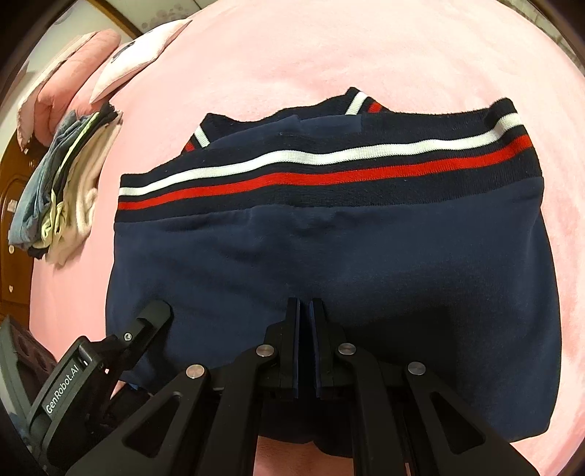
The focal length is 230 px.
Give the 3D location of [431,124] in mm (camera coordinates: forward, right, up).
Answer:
(123, 99, 89)

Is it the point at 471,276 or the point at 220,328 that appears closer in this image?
the point at 471,276

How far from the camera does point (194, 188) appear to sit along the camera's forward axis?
15.7 centimetres

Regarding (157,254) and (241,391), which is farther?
(157,254)

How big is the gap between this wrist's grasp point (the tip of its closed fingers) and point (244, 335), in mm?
41

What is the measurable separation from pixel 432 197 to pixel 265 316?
0.417ft

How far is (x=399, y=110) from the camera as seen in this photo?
0.146 m

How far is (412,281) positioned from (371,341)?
0.040 m

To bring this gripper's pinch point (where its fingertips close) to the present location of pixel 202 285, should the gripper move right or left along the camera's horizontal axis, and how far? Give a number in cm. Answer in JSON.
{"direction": "left", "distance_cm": 6.9}

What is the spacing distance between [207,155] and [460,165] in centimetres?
19.1

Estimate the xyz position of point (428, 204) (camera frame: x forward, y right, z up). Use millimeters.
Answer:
(117, 80, 25)

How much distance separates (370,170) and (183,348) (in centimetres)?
18.1

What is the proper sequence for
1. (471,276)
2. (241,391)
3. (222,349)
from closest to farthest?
1. (241,391)
2. (471,276)
3. (222,349)

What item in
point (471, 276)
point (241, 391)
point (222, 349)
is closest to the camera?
point (241, 391)

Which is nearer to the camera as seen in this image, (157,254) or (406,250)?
(406,250)

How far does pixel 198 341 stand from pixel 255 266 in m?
0.071

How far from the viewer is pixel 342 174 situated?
0.446ft

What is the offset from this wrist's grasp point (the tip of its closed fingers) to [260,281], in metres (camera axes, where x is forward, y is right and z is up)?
(0.007, -0.024, 0.014)

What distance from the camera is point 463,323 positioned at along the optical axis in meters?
0.091

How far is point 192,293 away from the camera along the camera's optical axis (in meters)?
0.147

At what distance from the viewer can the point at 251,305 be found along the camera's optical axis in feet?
0.445

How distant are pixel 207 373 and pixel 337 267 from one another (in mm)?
88

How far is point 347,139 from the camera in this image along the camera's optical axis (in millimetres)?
140

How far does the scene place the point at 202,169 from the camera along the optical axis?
0.522 ft

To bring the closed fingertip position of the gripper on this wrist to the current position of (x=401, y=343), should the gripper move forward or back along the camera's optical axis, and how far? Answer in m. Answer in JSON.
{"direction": "back", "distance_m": 0.025}

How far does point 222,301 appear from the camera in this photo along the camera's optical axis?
0.141 metres

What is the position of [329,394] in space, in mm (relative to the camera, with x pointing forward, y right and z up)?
(65, 11, -53)
